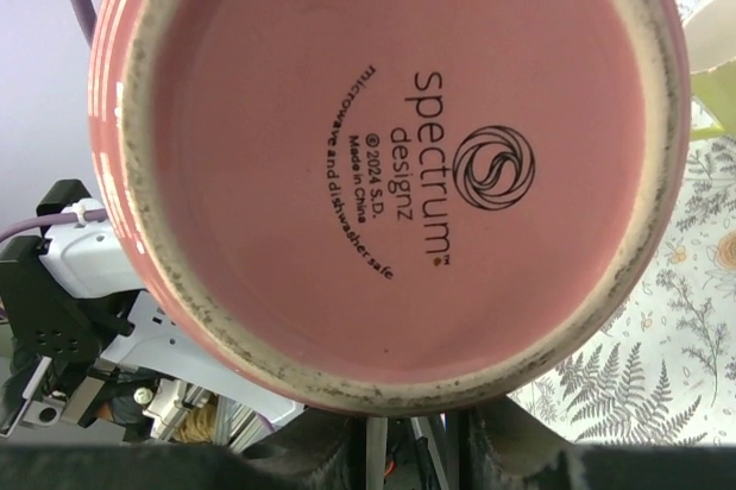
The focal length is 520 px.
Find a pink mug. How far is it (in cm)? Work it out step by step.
Position in the image: (391, 165)
Opposite edges: (108, 206), (671, 206)
Span in pixels = 671 - 108 = 563 px
Physical span ≈ 7.8 cm
Distance = focal length * physical span / span in pixels = 520 * 7.8 / 563 = 7.2 cm
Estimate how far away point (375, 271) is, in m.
0.074
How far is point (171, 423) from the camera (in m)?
1.373
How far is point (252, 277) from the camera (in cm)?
7.2
